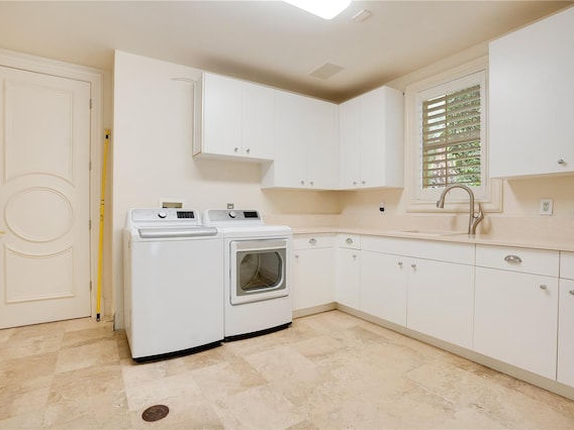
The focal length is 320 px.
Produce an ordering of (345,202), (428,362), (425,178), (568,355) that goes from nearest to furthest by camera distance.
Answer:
(568,355) < (428,362) < (425,178) < (345,202)

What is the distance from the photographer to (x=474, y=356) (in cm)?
227

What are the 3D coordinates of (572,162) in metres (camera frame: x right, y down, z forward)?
(1.78, -0.33, 2.00)

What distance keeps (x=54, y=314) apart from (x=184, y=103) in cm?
244

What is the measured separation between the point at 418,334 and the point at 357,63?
2.59 m

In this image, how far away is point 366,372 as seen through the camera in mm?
2118

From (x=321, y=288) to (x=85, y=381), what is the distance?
2138 millimetres

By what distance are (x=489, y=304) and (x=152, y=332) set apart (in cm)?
234

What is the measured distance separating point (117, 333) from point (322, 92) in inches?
136

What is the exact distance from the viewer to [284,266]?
9.57 ft

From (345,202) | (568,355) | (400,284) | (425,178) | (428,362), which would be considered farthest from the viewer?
(345,202)

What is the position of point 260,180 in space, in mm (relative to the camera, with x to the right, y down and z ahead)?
(-308, -399, 3609)

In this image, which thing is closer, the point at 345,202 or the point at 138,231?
the point at 138,231

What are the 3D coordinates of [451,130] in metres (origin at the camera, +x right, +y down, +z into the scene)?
(1.56, -0.80, 3.03)

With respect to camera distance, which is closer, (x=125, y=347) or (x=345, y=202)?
(x=125, y=347)

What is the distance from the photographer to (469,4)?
224 centimetres

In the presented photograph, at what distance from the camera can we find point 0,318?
9.29 ft

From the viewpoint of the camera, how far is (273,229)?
9.31ft

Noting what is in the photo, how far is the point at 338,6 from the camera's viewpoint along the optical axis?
204 cm

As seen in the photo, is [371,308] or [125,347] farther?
[371,308]

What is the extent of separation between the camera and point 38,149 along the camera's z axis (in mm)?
2962

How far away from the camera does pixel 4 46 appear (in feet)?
9.06

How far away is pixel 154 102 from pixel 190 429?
2702 mm
